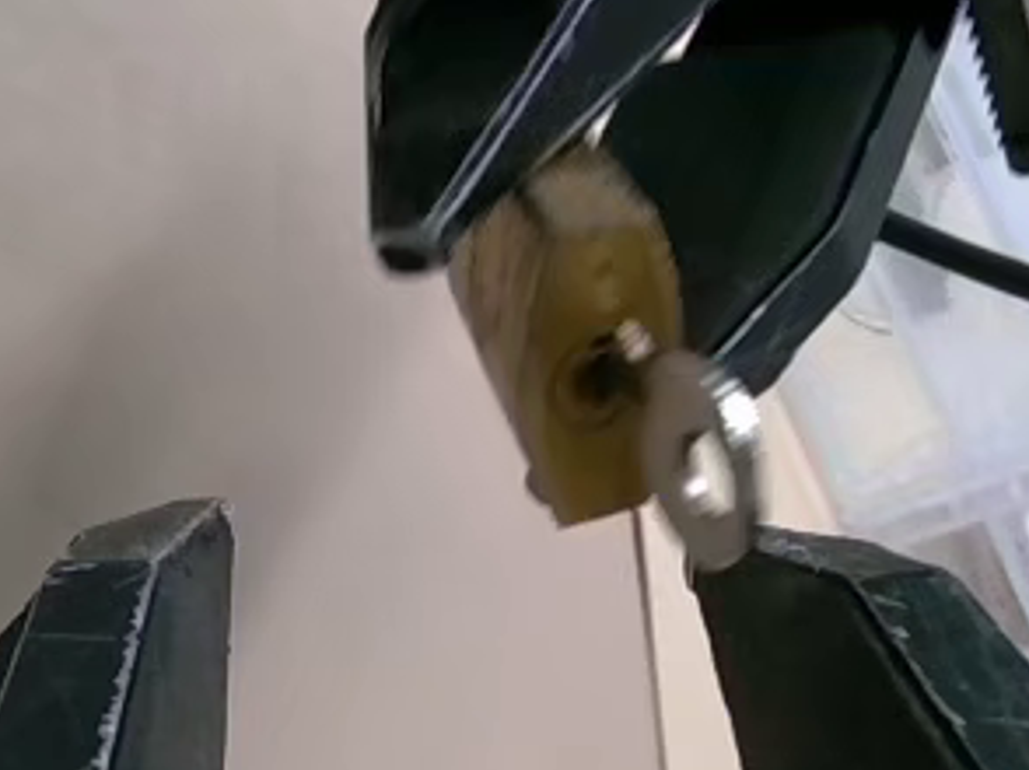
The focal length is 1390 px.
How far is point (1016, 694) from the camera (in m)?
0.071
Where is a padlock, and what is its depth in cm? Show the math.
Position in the image: (565, 344)
Endpoints: (528, 184), (649, 493)
Size in pixels = sqrt((649 - 528)^2 + (493 - 184)^2) = 332 px
Physical size ≈ 2.3 cm
Depth = focal length * physical size / size in pixels = 1390 * 2.3 / 332 = 9.6 cm
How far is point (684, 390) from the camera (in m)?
0.089
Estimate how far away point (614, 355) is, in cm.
9.0
